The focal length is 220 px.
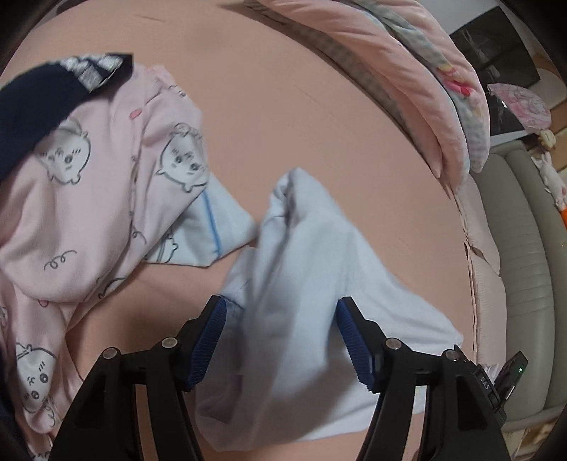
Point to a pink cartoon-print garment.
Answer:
[89,199]

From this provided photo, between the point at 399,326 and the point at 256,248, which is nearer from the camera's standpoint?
the point at 256,248

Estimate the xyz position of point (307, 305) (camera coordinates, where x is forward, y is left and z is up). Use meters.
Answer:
(0.112, -0.015, -0.034)

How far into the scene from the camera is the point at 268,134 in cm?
20.0

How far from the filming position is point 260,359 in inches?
4.25

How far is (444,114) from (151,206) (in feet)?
2.071

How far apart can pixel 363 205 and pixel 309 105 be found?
16.4 centimetres

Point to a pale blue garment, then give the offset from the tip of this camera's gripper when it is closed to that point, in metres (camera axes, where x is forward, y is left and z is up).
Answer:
[305, 284], offset (-0.014, -0.014, 0.011)

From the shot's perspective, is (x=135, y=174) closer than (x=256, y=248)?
Yes

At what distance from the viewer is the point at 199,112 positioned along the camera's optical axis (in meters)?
0.118

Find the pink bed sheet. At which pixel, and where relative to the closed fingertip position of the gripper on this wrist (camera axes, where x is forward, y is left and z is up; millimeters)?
(284, 106), offset (102, -5, 201)

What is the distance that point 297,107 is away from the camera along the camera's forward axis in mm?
246

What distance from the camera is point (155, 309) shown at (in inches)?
4.18

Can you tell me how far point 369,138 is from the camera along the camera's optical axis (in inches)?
12.96

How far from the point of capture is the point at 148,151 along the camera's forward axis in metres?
0.100

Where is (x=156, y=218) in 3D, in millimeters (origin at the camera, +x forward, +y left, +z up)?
(102, 66, 12)

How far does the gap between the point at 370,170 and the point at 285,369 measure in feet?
0.921

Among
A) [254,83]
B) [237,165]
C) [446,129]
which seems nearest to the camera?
[237,165]

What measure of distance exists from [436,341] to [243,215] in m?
0.251

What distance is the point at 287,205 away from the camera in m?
0.143
